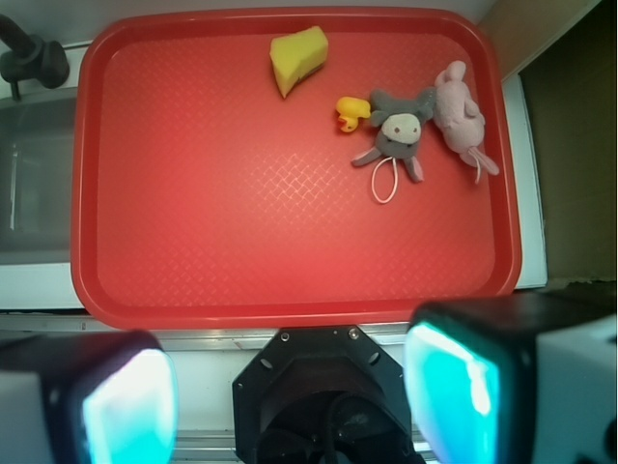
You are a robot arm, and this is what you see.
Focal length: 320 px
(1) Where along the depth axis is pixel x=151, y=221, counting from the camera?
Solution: 28.7 cm.
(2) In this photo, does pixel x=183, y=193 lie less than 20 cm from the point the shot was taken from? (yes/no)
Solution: No
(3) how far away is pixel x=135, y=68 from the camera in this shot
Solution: It's roughly 29.9 cm from the lens.
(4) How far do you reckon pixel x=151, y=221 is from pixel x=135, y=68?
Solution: 15.3 cm or so.
